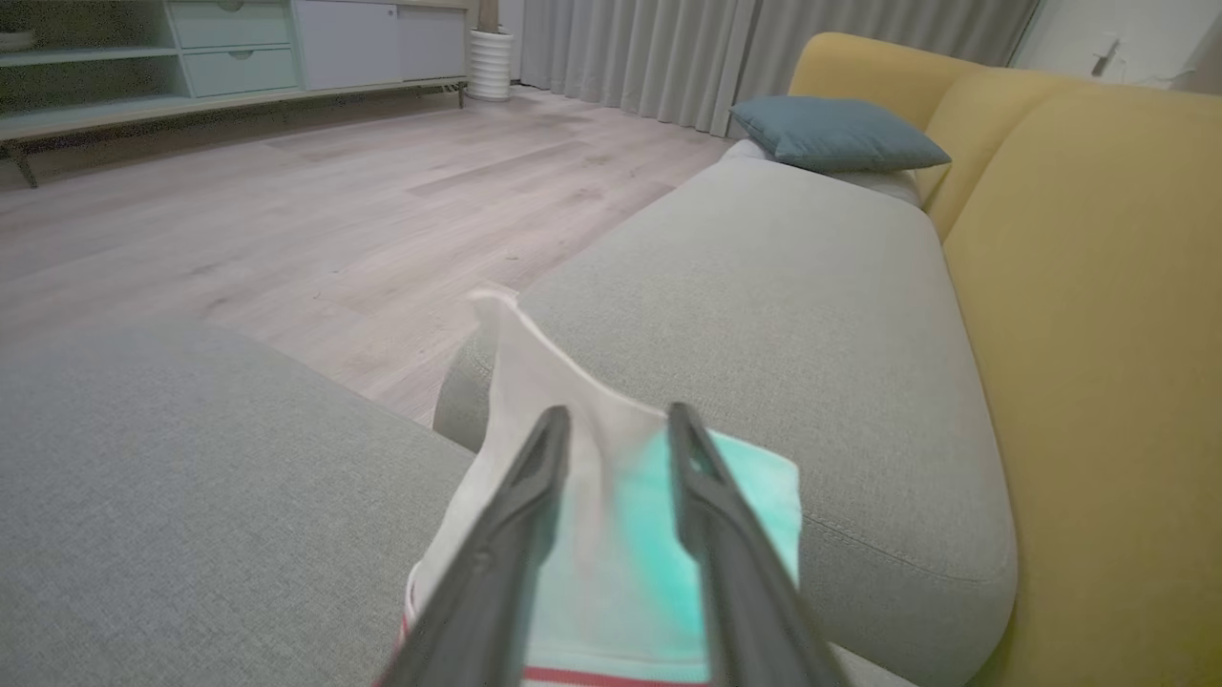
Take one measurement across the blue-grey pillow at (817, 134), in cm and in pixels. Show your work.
True span ≈ 49.1 cm
Opposite edges: (746, 130), (932, 142)
Span in the image = √((932 - 746)² + (142 - 130)²) = 186 px
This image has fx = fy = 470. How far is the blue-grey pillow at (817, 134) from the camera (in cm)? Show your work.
Distance from the camera = focal length · true span / span in the image = 470 · 49.1 / 186 = 124.1 cm
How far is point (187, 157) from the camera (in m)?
1.59
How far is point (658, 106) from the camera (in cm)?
322.4
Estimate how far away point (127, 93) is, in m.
1.46
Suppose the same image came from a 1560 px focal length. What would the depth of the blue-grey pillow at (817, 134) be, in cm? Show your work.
Distance from the camera = focal length · true span / span in the image = 1560 · 49.1 / 186 = 411.8 cm
